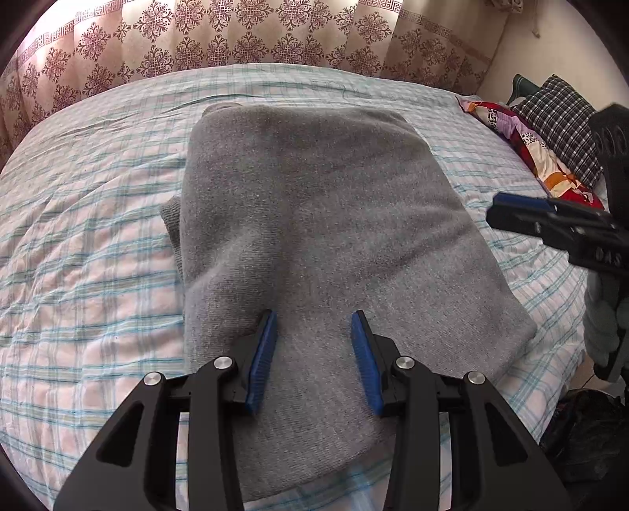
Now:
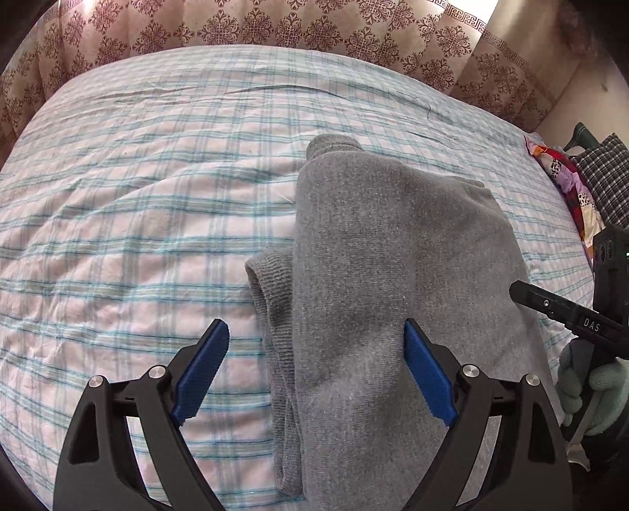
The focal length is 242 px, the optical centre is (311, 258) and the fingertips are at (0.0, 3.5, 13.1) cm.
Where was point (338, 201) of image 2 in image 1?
[204, 144]
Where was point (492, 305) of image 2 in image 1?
[392, 209]
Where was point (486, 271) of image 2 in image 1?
[383, 181]
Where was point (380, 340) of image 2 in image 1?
[239, 234]
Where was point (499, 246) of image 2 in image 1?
[408, 160]
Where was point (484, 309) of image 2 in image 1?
[380, 213]
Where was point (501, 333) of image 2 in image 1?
[408, 234]
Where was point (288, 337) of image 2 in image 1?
[180, 248]
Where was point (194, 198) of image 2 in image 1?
[132, 186]
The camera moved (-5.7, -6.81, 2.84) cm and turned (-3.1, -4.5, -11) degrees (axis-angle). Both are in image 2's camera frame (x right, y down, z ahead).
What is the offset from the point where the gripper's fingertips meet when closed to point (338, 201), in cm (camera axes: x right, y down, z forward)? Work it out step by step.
Same point in image 1: (204, 144)
Lens distortion: too large to triangulate
Depth ≈ 11.3 cm
Right of the camera = (x - centre x) * depth / focal length = (338 - 311) * 11.3 / 242 = 1.3 cm
Down from the camera = (y - centre y) * depth / focal length = (201 - 258) * 11.3 / 242 = -2.7 cm
From the fingertips = (right, down, depth) - fingertips = (1.3, -2.7, 11.3) - (0.0, 3.5, 13.1) = (1.3, -6.2, -1.8) cm
If I closed now, would that point be between the fingertips? no
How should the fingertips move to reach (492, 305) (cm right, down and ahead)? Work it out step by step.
Same point in image 1: (392, 209)
Lens distortion: too large to triangulate
Depth ≈ 13.8 cm
Right of the camera ≈ 13.2 cm
Down from the camera ≈ 3.4 cm
From the fingertips = (right, down, depth) - fingertips = (13.2, 3.4, 13.8) - (0.0, 3.5, 13.1) = (13.2, -0.1, 0.7) cm
If I closed now, would that point be between the fingertips? no
